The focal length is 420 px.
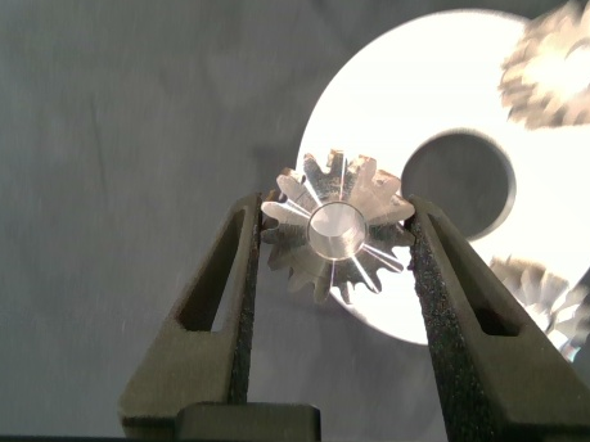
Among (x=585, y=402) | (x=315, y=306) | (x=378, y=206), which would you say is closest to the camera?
(x=585, y=402)

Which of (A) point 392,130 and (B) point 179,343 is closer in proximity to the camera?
(B) point 179,343

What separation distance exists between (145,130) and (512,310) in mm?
152

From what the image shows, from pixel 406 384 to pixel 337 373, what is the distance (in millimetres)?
33

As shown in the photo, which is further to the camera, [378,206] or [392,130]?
[392,130]

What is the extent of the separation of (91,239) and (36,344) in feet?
0.194

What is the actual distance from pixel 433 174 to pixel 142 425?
0.149 metres

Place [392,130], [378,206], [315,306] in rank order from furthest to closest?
[315,306]
[392,130]
[378,206]

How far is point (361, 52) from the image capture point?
0.536 ft

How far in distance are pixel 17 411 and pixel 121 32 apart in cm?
18.3

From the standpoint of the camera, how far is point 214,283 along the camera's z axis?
91 mm

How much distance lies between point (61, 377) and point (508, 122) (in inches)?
9.03

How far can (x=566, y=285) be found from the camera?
152 mm

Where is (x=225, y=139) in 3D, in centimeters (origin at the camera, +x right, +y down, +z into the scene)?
(-2.9, -3.4, 17.6)

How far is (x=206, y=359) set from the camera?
0.070 meters

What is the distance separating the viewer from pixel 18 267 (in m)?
0.187

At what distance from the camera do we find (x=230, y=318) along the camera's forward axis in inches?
3.07

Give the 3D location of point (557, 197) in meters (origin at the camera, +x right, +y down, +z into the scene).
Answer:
(0.110, -0.010, 0.172)

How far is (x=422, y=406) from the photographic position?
0.197 metres

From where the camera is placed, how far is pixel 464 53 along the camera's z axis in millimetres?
163

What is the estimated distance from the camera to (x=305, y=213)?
111 mm

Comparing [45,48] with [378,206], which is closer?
[378,206]

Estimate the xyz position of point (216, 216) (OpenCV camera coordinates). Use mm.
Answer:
(-34, -2, 182)
